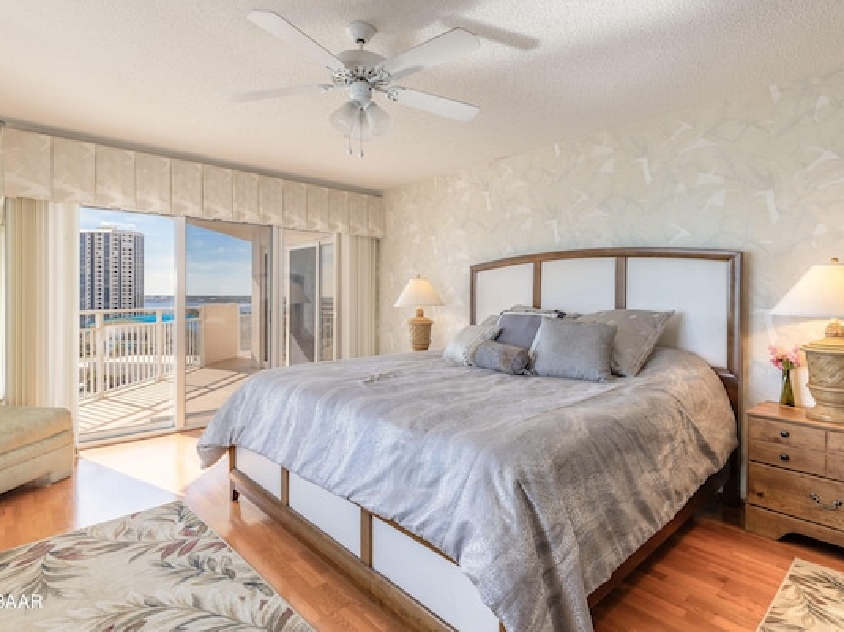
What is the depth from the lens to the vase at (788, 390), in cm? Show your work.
Edge pixels: (785, 371), (787, 406)
Actual span across the line of sight ≈ 19.3 cm
Span in pixels = √((787 − 785)² + (406 − 371)²) = 35 px
Focal length ≈ 460 px
Depth = focal length × actual span ÷ span in pixels = 460 × 19.3 ÷ 35 = 253.7 cm
